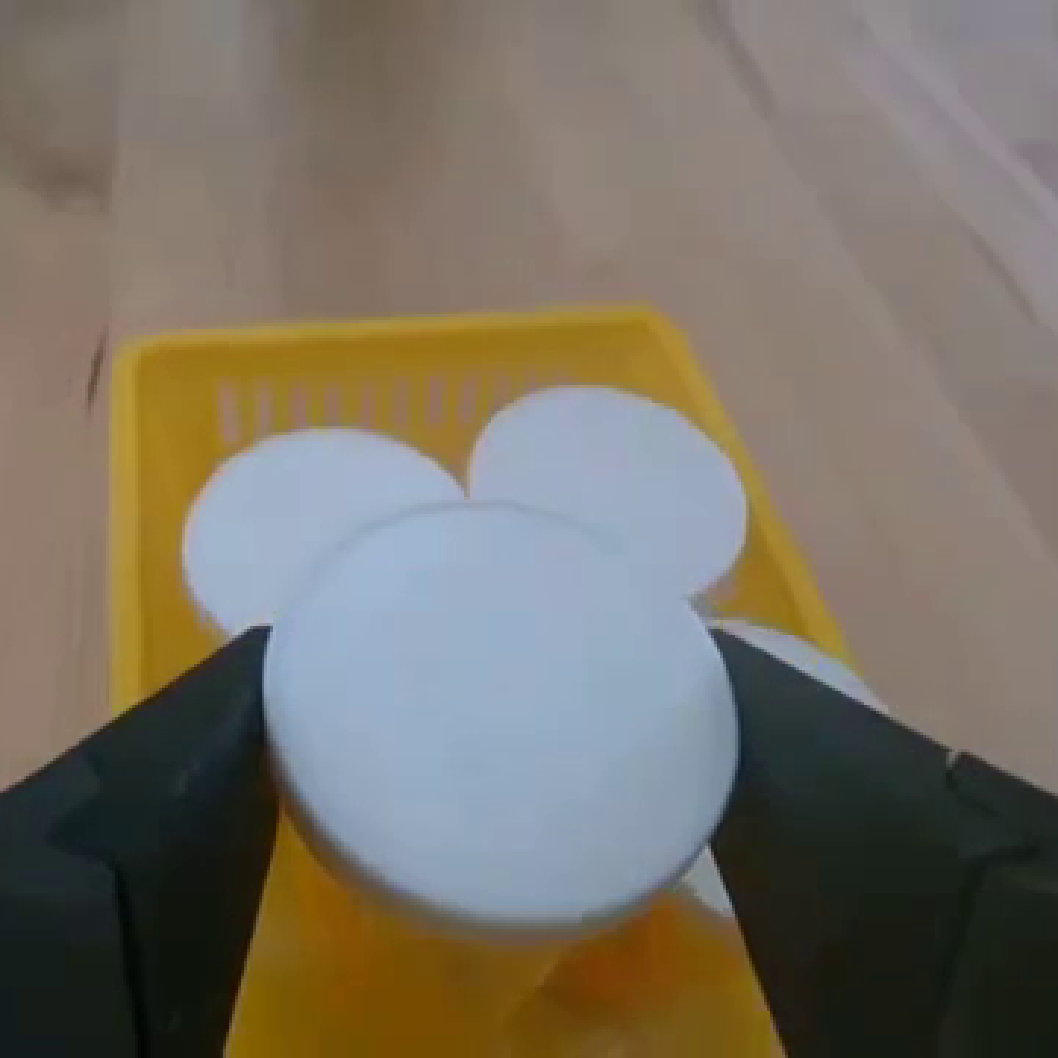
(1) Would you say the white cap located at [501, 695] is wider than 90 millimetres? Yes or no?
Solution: No
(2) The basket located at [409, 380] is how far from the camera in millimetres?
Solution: The camera sees the basket located at [409, 380] at a depth of 192 millimetres.
